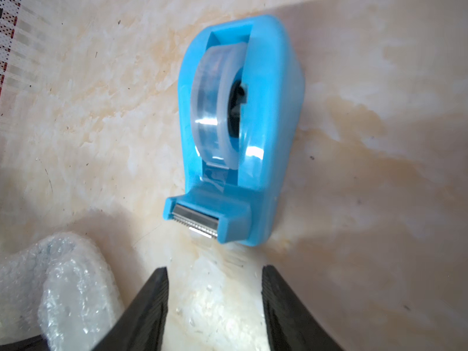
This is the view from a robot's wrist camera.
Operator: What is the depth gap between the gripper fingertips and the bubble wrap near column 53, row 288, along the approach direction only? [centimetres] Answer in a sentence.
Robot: The approach depth from the fingertips to the bubble wrap near column 53, row 288 is about 3.5 cm.
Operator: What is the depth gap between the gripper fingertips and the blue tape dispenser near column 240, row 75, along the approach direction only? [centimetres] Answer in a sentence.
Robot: The approach depth from the fingertips to the blue tape dispenser near column 240, row 75 is about 3.2 cm.
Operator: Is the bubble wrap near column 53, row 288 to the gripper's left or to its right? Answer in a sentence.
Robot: The bubble wrap near column 53, row 288 lies to the gripper's left.
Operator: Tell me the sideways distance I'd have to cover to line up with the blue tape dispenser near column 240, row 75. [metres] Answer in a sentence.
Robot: With respect to the gripper tips, the lateral displacement of the blue tape dispenser near column 240, row 75 is 0.012 m to the right.
